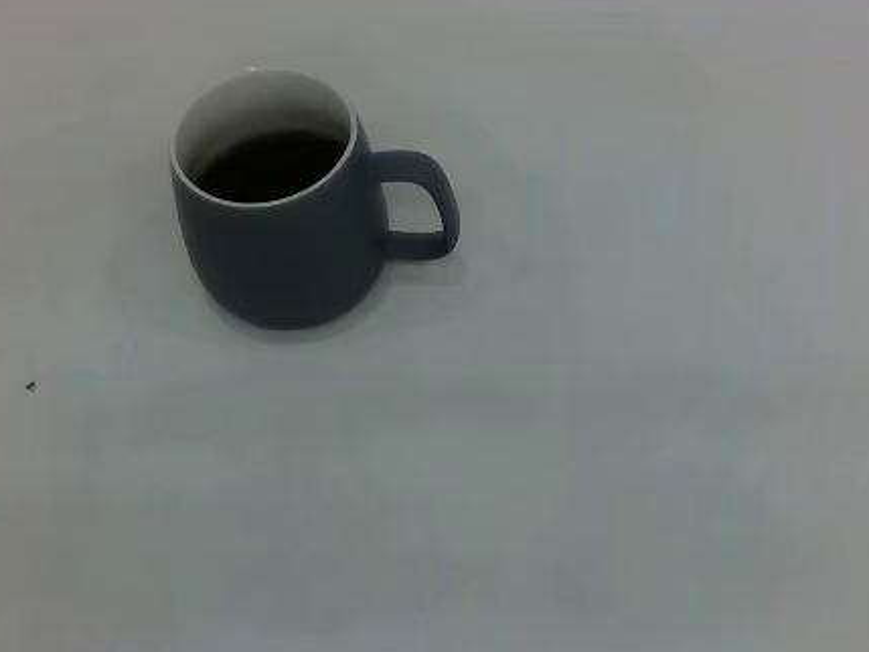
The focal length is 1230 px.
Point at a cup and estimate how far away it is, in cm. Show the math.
Pixel: (286, 260)
Edges: (237, 77), (362, 297)
Span in pixels = sqrt((362 - 237)^2 + (297 - 77)^2) = 253 px
Actual span: about 11.6 cm
Distance from the camera = focal length * actual span / span in pixels = 1230 * 11.6 / 253 = 56.4 cm
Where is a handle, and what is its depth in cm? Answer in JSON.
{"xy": [393, 167], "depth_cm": 55.8}
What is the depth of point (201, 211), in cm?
53.9
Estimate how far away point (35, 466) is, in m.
0.553
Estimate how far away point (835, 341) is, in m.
0.557
